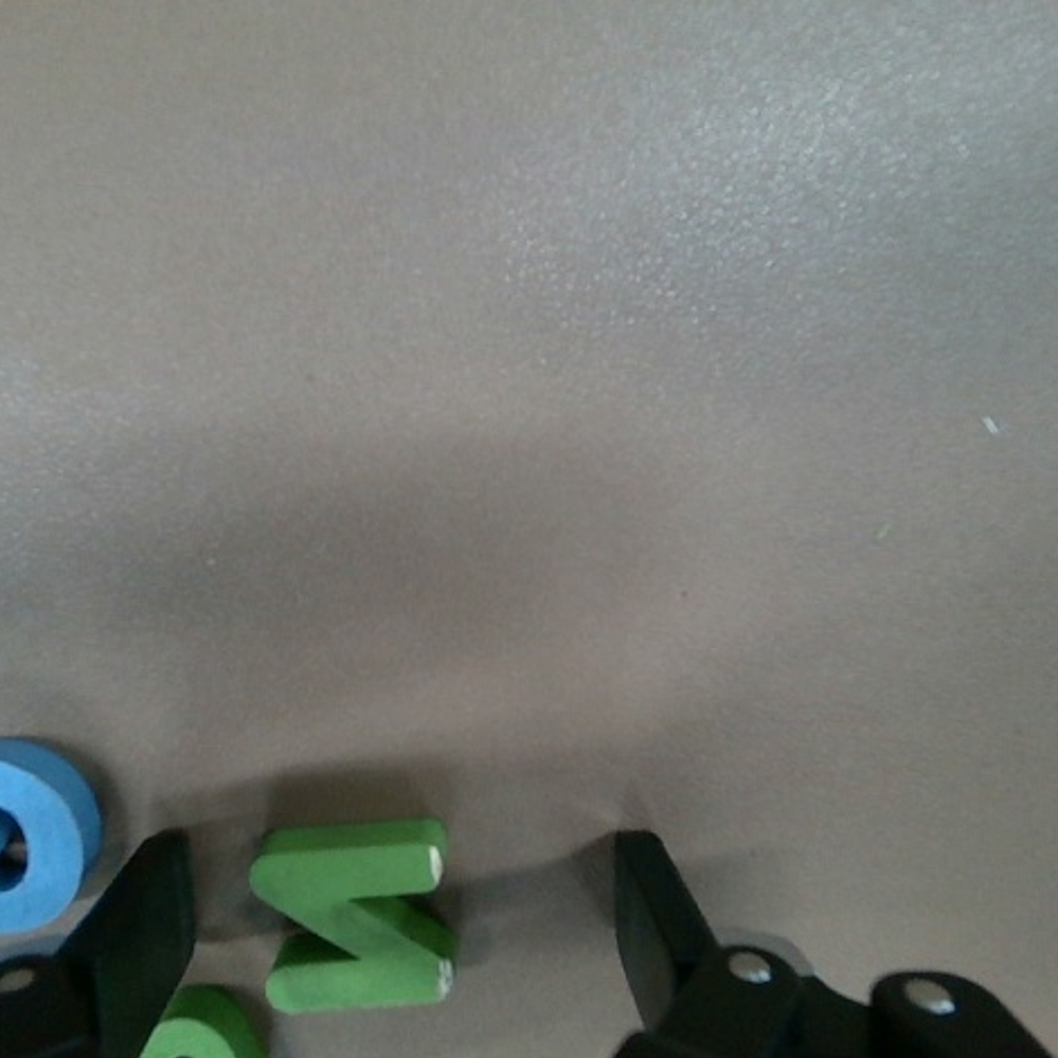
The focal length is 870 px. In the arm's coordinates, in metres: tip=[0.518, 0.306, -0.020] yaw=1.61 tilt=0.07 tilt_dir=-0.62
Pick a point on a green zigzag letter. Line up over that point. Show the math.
Green zigzag letter: pixel (377, 955)
Where the gripper would land: (402, 860)
Error right in the picture: about -0.003 m
Error up in the picture: about -0.005 m
Picture right, in the arm's axes = (cos(yaw), sin(yaw)) = (cos(1.61), sin(1.61)) = (-0.039, 0.999)
Picture up, in the arm's axes = (-sin(yaw), cos(yaw)) = (-0.999, -0.039)
Move = error right * picture right + error up * picture up = -0.003 * (-0.039, 0.999) + (-0.005) * (-0.999, -0.039) = (0.005, -0.003) m
New position = tip + move = (0.518, 0.306) + (0.005, -0.003) = (0.523, 0.303) m
Length of the move = sqrt(0.005^2 + (-0.003)^2) = 0.006 m
Already lined up (within 0.02 m)? 0.006 < 0.02, so yes
